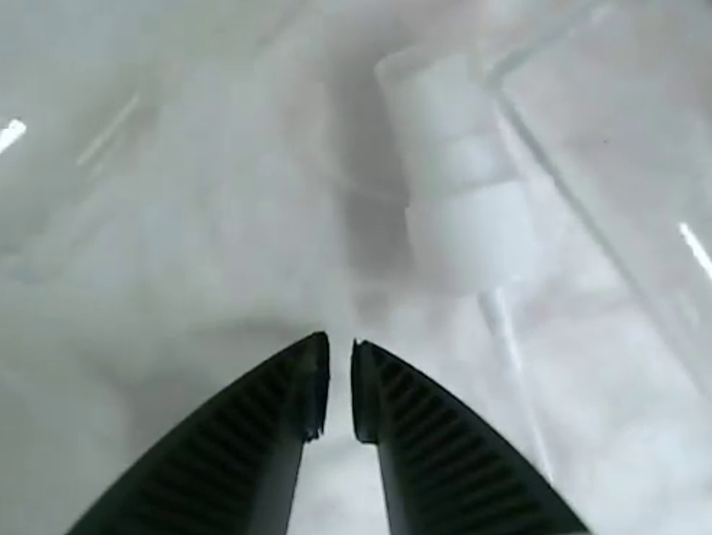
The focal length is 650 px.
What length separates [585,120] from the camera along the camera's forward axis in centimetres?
13.2

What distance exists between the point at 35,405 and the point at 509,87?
0.115m

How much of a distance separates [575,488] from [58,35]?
0.139 metres

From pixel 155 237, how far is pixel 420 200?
53 mm

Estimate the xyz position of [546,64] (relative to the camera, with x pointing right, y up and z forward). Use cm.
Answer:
(3.8, 4.1, 13.1)

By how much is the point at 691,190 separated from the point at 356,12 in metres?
0.078

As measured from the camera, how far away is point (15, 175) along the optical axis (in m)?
0.129

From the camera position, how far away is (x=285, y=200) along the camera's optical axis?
0.432ft

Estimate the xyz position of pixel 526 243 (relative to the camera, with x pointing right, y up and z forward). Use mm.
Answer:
(34, 5, 129)

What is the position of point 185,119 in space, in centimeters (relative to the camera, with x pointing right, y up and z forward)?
(-3.3, 2.9, 13.0)

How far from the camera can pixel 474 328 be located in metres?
0.136

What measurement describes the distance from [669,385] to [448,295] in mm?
53

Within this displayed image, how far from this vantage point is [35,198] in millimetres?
130

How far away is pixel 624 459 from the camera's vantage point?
0.139 meters

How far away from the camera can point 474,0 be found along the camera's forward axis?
0.423 ft

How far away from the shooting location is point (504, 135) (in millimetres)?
132

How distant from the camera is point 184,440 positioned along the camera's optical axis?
0.102 metres

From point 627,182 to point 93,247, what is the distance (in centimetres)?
10.9
